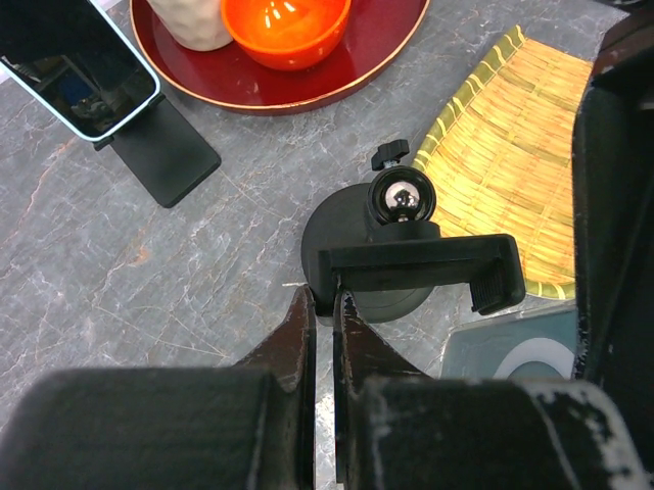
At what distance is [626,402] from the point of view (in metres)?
0.065

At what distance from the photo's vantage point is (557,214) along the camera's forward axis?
31.5 centimetres

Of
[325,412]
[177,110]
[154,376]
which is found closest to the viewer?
[154,376]

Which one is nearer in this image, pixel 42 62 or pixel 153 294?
pixel 42 62

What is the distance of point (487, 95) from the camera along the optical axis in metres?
0.331

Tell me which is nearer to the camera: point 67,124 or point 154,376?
point 154,376

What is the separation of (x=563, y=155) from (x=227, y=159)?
0.290m

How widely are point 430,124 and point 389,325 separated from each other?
0.181 m

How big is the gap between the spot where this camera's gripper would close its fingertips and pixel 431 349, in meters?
0.189

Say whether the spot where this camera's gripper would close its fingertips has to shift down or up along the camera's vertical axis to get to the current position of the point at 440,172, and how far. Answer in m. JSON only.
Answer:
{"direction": "up", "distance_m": 0.078}

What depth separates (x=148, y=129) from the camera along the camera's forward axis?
1.242ft

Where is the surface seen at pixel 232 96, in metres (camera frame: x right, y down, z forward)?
(-0.095, -0.142, 0.377)

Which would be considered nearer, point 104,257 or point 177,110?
point 104,257

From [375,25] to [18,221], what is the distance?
1.278ft

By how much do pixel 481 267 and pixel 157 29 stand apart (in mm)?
421

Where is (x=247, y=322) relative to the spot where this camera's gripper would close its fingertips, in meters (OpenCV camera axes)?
(-0.069, 0.044, 0.182)

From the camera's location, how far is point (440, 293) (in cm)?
32.0

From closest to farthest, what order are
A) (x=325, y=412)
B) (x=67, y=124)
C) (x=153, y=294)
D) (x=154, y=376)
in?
(x=154, y=376) → (x=325, y=412) → (x=67, y=124) → (x=153, y=294)

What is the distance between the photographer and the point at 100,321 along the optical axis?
34.5 cm

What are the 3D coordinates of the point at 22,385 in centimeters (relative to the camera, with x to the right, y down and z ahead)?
(-26.5, 11.9, 33.9)

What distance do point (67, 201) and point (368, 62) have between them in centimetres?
31.3

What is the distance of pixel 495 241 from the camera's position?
14.2 cm

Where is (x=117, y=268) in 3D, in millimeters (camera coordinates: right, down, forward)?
(-193, 20, 355)

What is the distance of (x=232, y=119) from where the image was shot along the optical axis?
380mm

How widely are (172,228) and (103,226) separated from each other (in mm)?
68

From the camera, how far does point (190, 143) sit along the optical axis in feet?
1.219

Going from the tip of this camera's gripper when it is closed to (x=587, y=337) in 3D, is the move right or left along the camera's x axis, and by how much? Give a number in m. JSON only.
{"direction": "right", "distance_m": 0.051}
